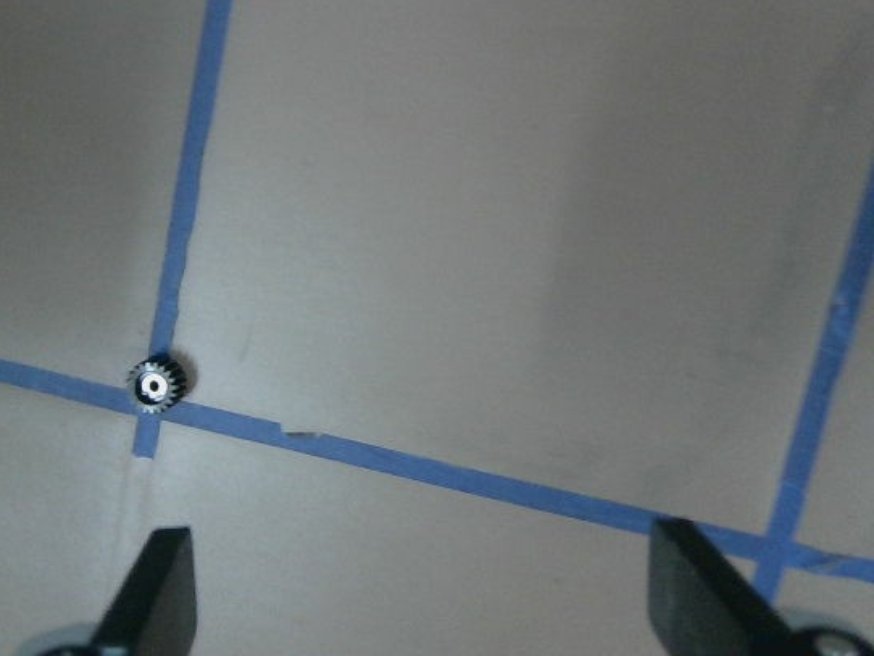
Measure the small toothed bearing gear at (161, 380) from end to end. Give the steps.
Physical span ~ 2.2 cm
Endpoints: (134, 396), (182, 369)
Apparent span = sqrt((182 - 134)**2 + (396 - 369)**2) = 55 px
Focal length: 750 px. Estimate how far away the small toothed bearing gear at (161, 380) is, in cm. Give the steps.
Distance = focal length * physical span / apparent span = 750 * 2.2 / 55 = 30.0 cm
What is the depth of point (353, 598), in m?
0.30
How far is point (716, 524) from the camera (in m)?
0.28
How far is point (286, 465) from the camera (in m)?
0.30
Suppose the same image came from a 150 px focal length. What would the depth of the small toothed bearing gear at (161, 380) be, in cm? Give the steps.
Distance = focal length * physical span / apparent span = 150 * 2.2 / 55 = 6.0 cm
